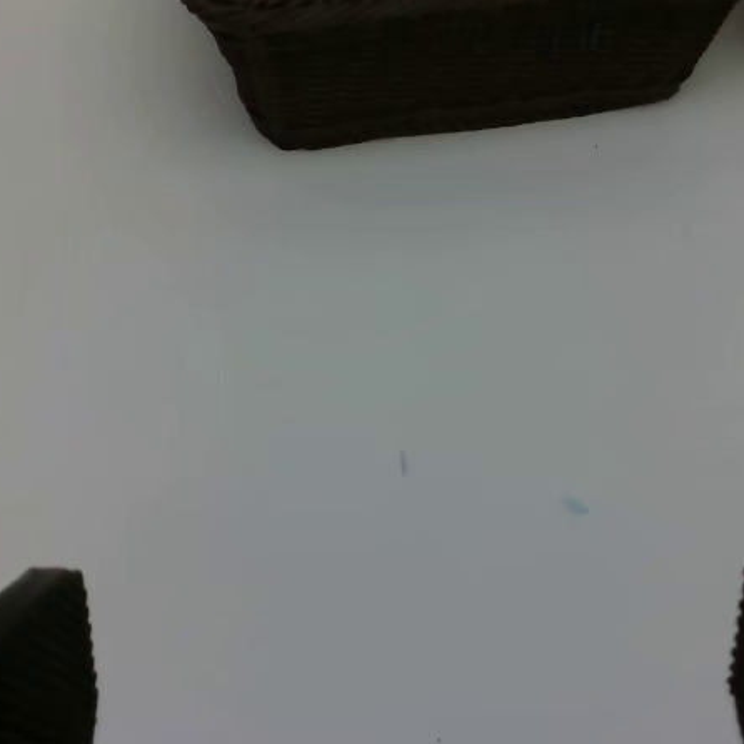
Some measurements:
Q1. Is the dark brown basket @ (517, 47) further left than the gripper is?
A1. No

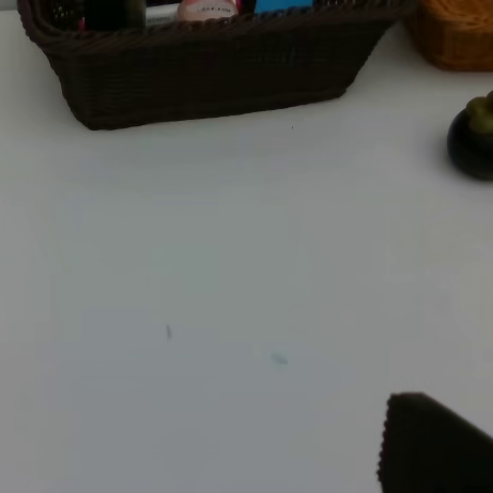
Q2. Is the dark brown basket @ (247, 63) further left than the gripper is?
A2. No

